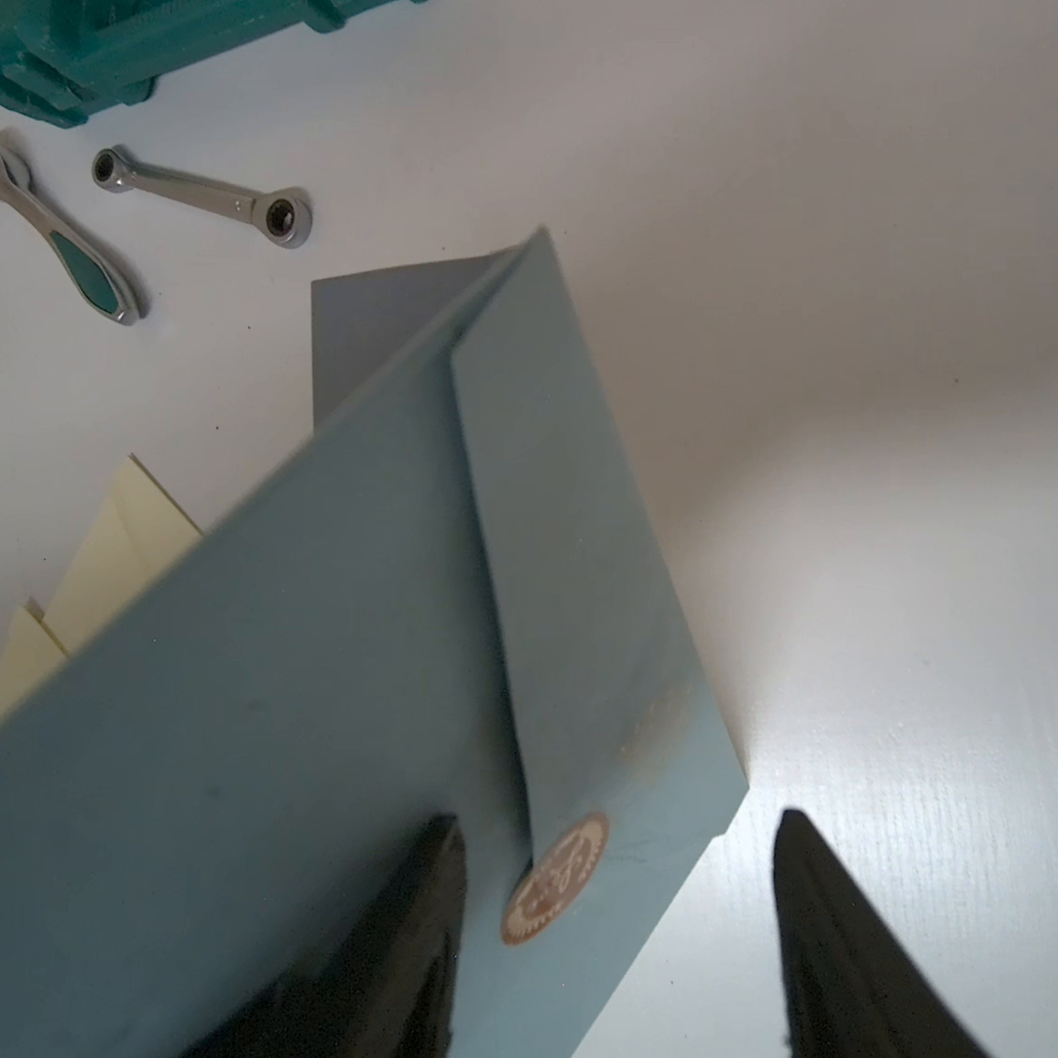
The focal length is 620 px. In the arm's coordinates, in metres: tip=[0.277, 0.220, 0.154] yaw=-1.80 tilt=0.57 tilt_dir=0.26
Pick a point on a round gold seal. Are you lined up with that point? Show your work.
Round gold seal: at (557, 878)
Where the gripper would land: (724, 660)
Offset right in the picture ~ -0.024 m
Offset up in the picture ~ -0.025 m
Picture right, in the arm's axes = (cos(yaw), sin(yaw)) = (cos(-1.80), sin(-1.80)) = (-0.227, -0.974)
Picture up, in the arm's axes = (-sin(yaw), cos(yaw)) = (0.974, -0.227)
Move = offset right * picture right + offset up * picture up = -0.024 * (-0.227, -0.974) + (-0.025) * (0.974, -0.227) = (-0.019, 0.029) m
New position = tip + move = (0.277, 0.220) + (-0.019, 0.029) = (0.258, 0.249) m
Distance to move = sqrt((-0.019)**2 + 0.029**2) = 0.035 m
Lined up (within 0.02 m)? 0.035 >= 0.02, so no
